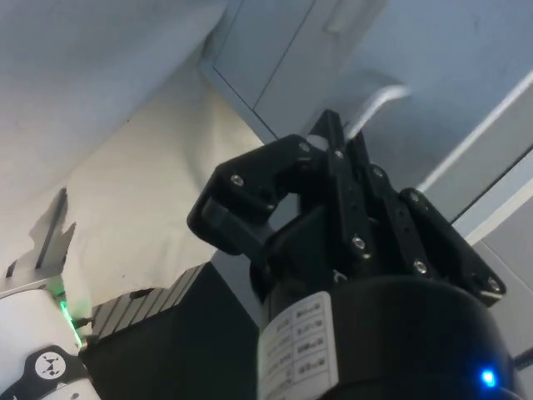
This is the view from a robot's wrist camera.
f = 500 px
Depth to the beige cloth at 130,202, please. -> Roughly 0.726 m
